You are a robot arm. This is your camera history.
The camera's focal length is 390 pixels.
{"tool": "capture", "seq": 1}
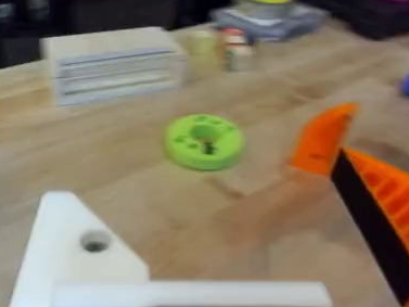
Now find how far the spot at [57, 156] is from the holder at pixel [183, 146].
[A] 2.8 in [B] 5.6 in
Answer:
B
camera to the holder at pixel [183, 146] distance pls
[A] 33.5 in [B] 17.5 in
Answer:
B
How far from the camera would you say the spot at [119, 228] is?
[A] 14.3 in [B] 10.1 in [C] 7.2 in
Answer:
A
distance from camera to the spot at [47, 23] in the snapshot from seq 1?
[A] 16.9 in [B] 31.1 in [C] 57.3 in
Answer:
C
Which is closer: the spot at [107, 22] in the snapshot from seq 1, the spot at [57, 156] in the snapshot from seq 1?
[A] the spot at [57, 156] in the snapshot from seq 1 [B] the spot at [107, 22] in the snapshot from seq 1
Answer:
A
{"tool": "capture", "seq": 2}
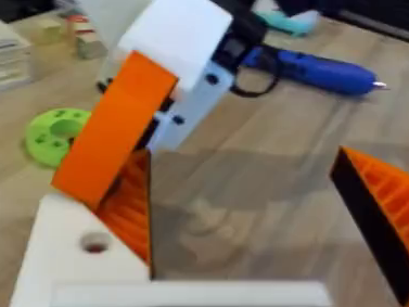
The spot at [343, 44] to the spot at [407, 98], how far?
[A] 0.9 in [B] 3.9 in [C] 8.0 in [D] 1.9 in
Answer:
C
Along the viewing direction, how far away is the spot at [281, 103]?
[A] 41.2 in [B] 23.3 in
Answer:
B
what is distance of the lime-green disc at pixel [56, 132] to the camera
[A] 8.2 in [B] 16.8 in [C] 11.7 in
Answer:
B
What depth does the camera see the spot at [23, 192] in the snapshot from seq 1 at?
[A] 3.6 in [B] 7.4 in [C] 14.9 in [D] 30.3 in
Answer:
C
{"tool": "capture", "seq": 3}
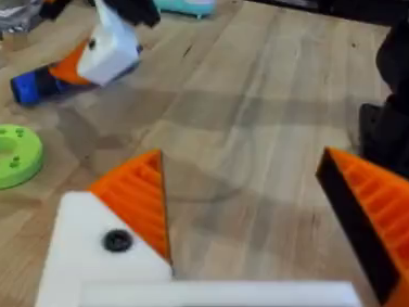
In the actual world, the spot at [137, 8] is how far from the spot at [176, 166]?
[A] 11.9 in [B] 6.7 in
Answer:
B
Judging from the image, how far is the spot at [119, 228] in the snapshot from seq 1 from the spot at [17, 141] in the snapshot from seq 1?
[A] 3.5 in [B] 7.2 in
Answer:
B
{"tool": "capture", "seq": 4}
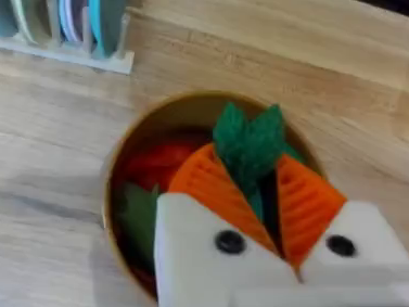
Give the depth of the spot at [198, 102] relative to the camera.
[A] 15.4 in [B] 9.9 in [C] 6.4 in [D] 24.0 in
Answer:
B
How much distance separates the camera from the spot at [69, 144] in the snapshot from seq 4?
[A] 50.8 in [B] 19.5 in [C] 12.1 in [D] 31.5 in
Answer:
C
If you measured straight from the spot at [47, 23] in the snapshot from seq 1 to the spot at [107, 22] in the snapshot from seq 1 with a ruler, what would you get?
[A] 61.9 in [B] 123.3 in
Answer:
A
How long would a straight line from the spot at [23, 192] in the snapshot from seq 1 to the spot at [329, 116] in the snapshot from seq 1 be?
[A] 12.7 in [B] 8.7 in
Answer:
A
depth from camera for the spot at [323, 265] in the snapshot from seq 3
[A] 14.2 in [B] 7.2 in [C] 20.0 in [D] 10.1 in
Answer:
A
